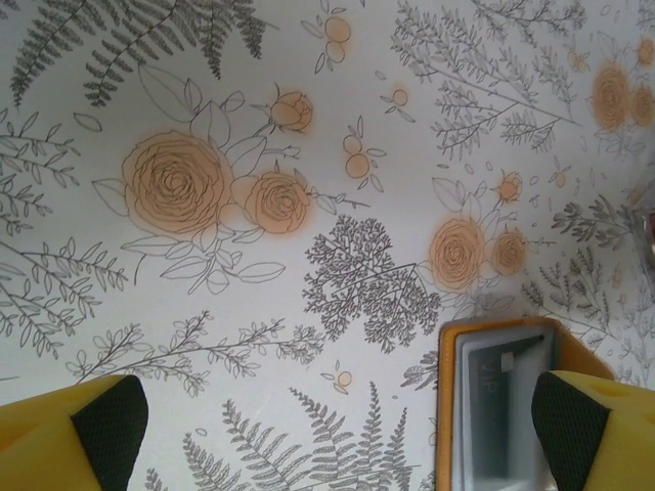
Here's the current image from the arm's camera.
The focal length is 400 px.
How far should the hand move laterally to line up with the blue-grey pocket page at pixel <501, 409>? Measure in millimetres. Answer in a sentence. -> The side offset from the fingertips to the blue-grey pocket page at pixel <501, 409> works out to 97mm to the right.
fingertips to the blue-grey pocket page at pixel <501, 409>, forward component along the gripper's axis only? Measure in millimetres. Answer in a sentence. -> The approach-axis offset between the TCP and the blue-grey pocket page at pixel <501, 409> is 96mm.
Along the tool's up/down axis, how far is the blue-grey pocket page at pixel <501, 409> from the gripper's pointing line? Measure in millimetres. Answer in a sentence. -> In the tool frame, the up-or-down offset from the tool line to the blue-grey pocket page at pixel <501, 409> is 114mm down.
